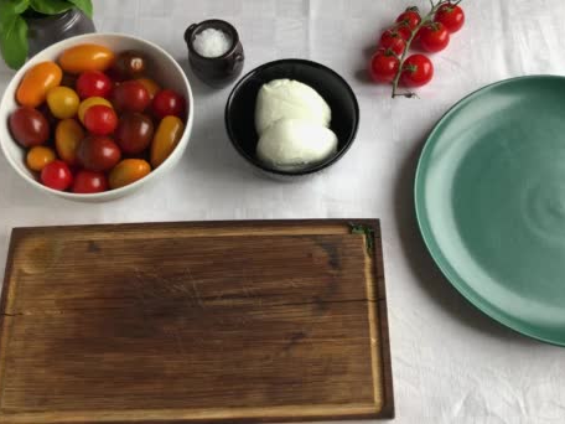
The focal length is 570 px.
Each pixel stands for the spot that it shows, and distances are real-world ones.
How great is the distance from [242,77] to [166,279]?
0.91 feet

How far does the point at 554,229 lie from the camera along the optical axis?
691mm

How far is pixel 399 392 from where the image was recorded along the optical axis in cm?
65

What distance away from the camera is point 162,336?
0.64 m

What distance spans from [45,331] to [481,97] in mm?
610

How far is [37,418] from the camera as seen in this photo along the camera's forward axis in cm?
62

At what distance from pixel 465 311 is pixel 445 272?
61mm

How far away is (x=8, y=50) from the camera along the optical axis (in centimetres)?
69

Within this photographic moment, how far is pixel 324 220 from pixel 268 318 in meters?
0.13

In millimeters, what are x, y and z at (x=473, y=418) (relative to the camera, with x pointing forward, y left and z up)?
(635, -217, -234)

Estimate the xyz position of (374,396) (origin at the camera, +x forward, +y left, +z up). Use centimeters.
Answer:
(61, -10, -20)

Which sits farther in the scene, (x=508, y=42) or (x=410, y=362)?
(x=508, y=42)

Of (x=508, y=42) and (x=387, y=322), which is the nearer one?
(x=387, y=322)

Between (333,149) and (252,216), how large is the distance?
0.44 feet

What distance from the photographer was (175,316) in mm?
647

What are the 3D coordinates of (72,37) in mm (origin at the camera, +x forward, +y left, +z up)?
(707, 259, 215)

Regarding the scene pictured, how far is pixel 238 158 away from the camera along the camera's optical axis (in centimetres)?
75

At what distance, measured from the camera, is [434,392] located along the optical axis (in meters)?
0.65

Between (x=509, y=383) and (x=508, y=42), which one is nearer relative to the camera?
(x=509, y=383)

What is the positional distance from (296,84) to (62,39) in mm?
309

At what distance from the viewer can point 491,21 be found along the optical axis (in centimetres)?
82
